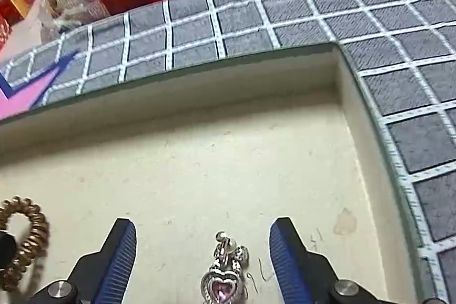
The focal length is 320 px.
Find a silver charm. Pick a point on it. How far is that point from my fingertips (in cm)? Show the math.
Where the fingertips would meet: pixel (203, 235), depth ≈ 12.9 cm
Silver charm: pixel (223, 283), depth ≈ 13.4 cm
Ahead = object depth − fingertip depth = 13.4 − 12.9 = 0.5 cm
Right of the fingertips ≈ 0.9 cm
Down from the fingertips ≈ 2.4 cm
Distance = √(ahead² + right² + down²) = √(0.5² + 0.9² + 2.4²) = 2.6 cm
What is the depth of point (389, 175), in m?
0.116
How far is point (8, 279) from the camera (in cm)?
15.9
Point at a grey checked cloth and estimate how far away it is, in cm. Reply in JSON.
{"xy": [430, 41], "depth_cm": 18.6}
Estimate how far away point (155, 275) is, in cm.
15.0
